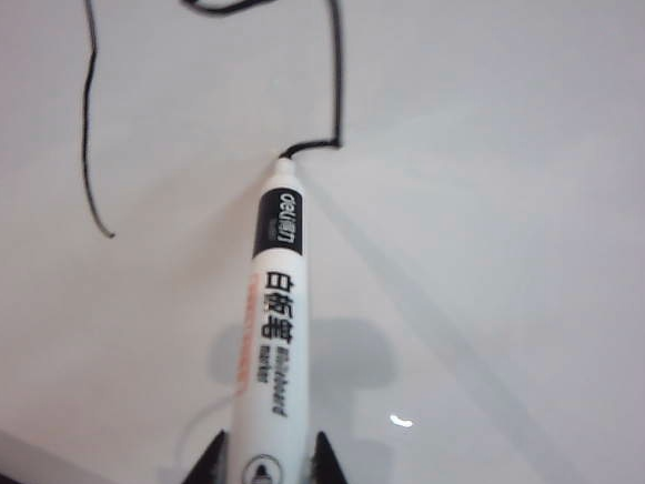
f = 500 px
<question>Verify: the spot at pixel 302,373 has smaller depth from the camera than the spot at pixel 232,49.</question>
<answer>yes</answer>
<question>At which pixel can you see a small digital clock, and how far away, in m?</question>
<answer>not in this picture</answer>
<question>Give the pixel coordinates of the white pen.</question>
<answer>274,315</answer>
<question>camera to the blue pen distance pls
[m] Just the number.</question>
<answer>not found</answer>
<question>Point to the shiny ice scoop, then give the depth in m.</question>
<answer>no shiny ice scoop in view</answer>
